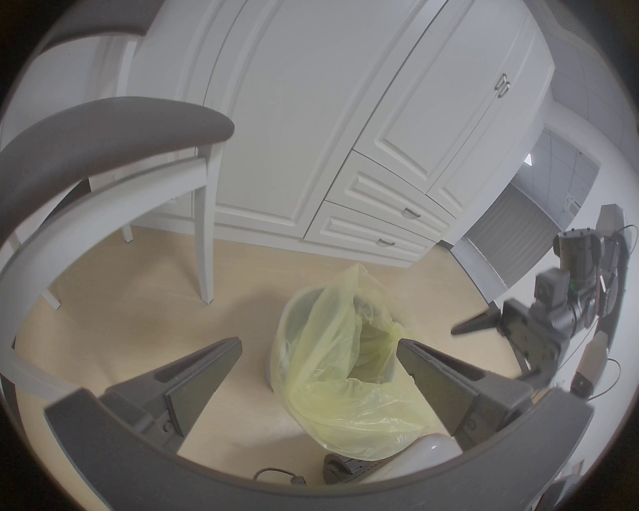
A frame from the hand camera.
| closer one (pixel (432, 154), pixel (415, 218)) | pixel (432, 154) |
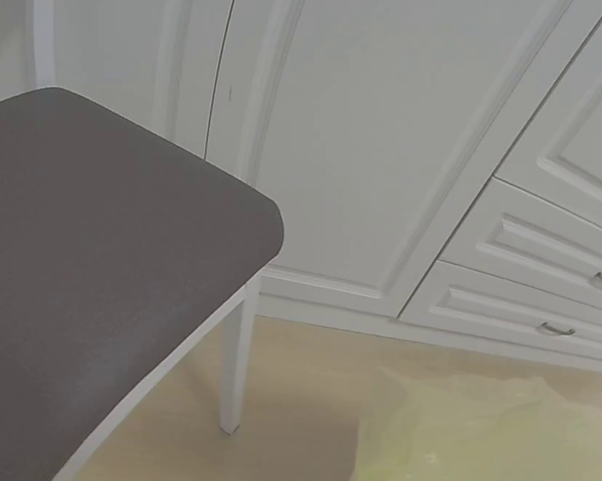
| closer one (pixel (350, 280), pixel (584, 87)) | pixel (584, 87) |
